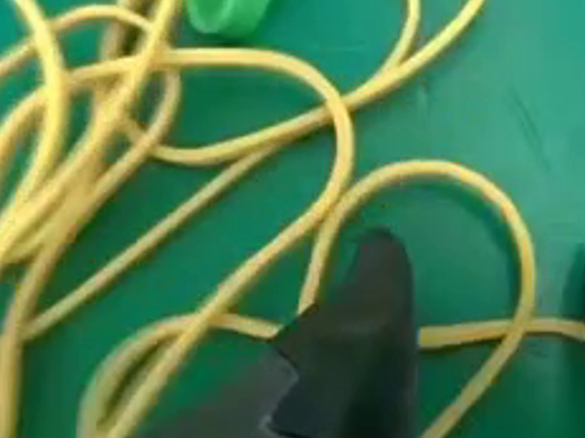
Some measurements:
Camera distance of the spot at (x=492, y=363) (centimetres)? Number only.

10.7

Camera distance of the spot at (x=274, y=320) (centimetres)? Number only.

11.3

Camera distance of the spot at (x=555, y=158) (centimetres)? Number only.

11.1

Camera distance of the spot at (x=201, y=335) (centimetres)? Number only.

11.4

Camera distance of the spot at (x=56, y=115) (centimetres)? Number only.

11.5

